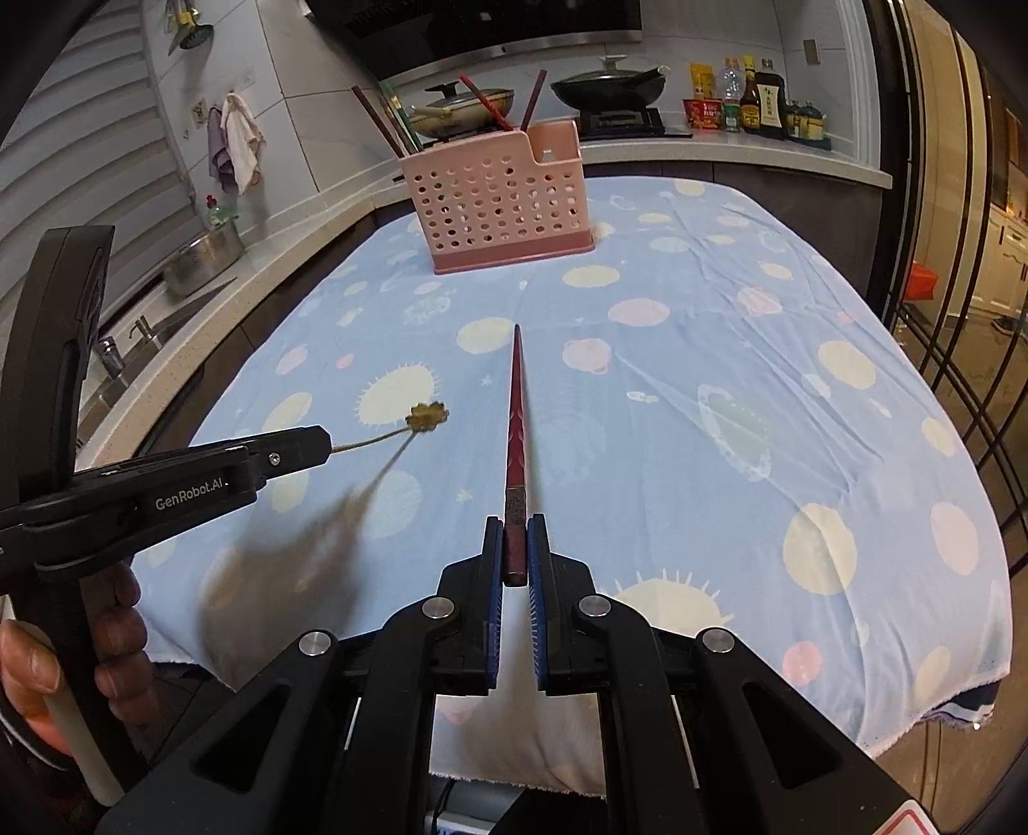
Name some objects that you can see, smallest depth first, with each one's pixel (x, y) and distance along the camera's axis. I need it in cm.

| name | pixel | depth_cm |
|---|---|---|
| pink plastic basket | [495, 198] | 35.9 |
| clear plastic bottle | [218, 216] | 77.4 |
| stainless steel pot | [455, 114] | 77.7 |
| black gas stove | [646, 123] | 78.2 |

